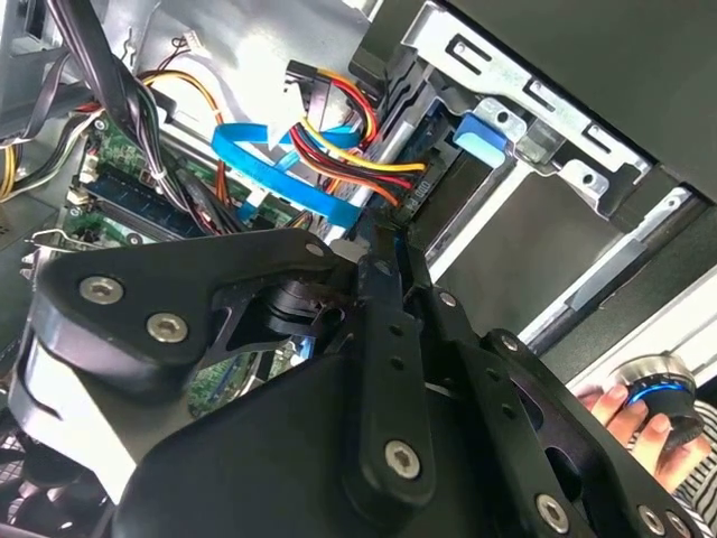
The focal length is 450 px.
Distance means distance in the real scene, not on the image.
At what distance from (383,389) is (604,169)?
4.35 inches

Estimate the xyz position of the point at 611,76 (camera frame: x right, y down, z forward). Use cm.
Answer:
(6.5, -4.9, 11.3)

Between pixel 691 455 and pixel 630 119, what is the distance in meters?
0.397

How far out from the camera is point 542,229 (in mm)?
217

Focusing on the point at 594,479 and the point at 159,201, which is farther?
the point at 159,201

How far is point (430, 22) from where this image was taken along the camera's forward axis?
4.45 inches

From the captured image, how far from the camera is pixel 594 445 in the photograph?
9.2 cm

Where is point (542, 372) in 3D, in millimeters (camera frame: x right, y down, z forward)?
(47, 26, 111)

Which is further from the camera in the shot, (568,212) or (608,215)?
(568,212)

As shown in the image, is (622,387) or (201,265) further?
(622,387)

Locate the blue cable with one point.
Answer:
(281,168)

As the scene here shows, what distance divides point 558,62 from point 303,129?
82 millimetres

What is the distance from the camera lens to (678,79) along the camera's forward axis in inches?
4.42

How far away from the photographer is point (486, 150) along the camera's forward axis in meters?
0.135

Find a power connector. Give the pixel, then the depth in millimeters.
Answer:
[319, 91], 153 millimeters

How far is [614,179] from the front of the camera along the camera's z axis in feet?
0.455

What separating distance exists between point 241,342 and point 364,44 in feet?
0.268

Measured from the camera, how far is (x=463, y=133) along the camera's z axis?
133 mm

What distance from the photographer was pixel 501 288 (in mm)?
234
